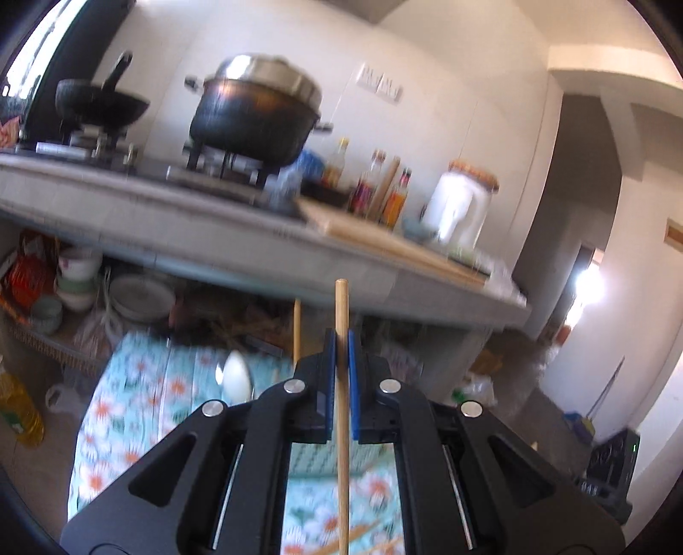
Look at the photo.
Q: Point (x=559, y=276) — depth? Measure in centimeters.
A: 342.4 centimeters
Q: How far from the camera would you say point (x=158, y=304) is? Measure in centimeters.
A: 55.4 centimeters
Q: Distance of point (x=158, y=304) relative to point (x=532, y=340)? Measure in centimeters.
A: 523.0 centimeters
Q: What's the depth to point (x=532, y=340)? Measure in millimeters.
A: 3777 millimeters
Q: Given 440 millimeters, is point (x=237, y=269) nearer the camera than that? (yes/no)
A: yes
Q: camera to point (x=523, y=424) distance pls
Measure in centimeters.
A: 143.2 centimeters
